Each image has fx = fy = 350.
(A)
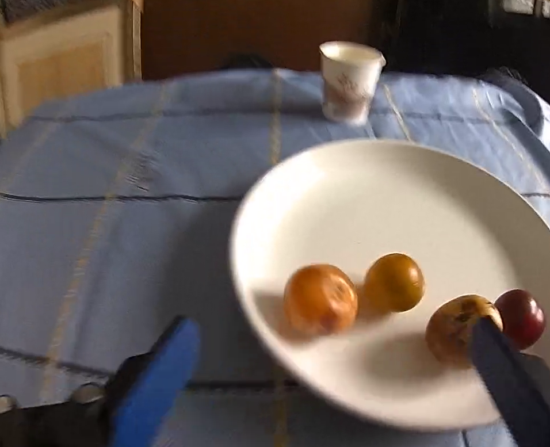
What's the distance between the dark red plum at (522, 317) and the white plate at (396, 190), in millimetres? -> 166 mm
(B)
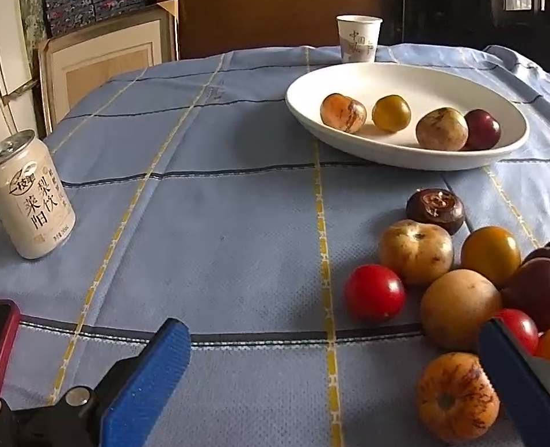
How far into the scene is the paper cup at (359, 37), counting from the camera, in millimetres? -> 485 mm
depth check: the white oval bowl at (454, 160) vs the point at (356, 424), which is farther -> The white oval bowl at (454, 160)
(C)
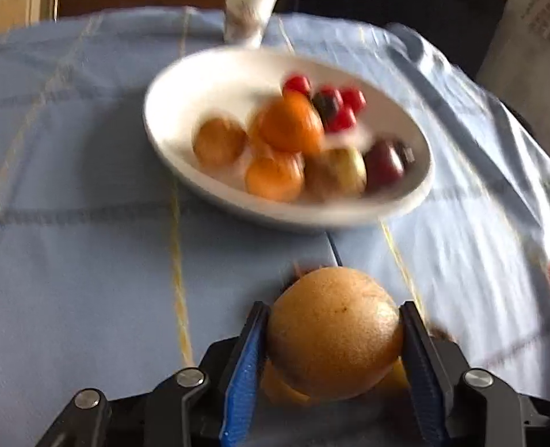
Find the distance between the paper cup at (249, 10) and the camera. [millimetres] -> 405 mm
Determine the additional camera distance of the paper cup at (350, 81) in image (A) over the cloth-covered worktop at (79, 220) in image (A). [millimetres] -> 71 mm
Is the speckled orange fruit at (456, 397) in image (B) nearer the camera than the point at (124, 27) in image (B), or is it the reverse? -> The speckled orange fruit at (456, 397) in image (B)
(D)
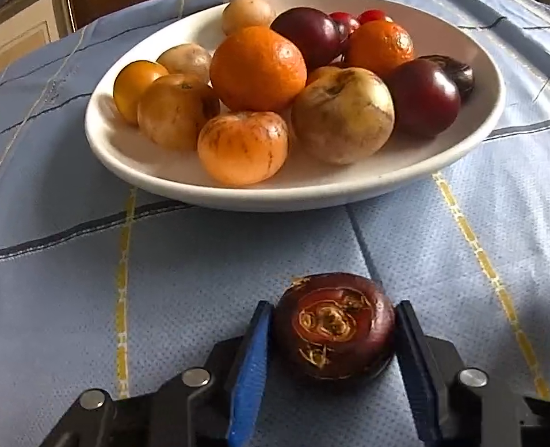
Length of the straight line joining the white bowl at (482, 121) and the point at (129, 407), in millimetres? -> 175 mm
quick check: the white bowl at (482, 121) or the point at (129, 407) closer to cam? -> The point at (129, 407)
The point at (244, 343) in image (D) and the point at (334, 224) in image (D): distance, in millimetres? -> 76 mm
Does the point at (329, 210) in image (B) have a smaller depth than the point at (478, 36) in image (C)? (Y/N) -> Y
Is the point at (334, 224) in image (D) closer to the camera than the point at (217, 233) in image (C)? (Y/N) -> Y
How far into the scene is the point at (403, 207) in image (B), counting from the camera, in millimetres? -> 251 mm
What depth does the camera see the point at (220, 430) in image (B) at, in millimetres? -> 144 mm
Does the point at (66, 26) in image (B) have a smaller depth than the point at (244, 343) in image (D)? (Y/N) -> N
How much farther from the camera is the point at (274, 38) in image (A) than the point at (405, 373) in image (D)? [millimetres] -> 986 mm
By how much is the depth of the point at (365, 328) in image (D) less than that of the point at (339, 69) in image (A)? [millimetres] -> 256 mm
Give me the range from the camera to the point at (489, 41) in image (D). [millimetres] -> 266 mm
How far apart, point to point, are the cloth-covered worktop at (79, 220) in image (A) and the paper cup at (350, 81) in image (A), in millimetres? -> 311 mm
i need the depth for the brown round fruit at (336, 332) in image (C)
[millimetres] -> 98 mm
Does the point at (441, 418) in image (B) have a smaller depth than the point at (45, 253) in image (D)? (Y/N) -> Y
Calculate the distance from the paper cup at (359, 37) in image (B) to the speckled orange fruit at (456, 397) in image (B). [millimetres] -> 519 mm
